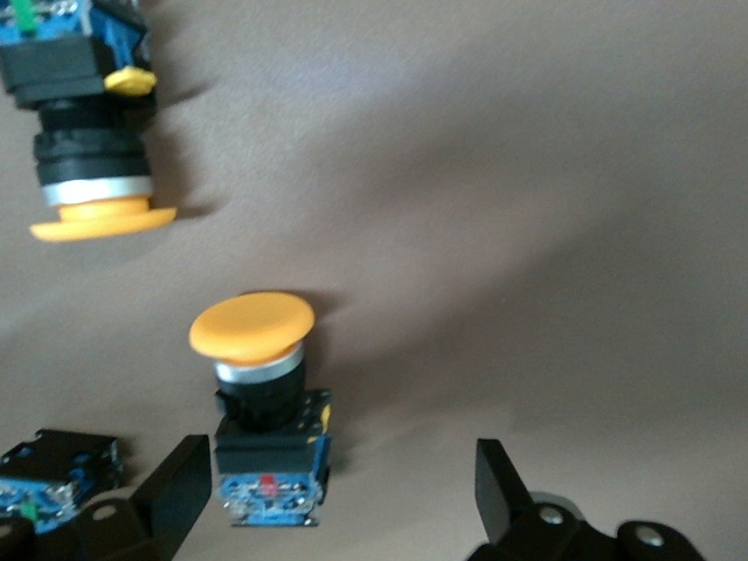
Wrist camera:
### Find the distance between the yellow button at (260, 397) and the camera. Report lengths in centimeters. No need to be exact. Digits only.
14

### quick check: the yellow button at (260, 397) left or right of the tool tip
left

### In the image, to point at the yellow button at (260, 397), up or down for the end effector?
up

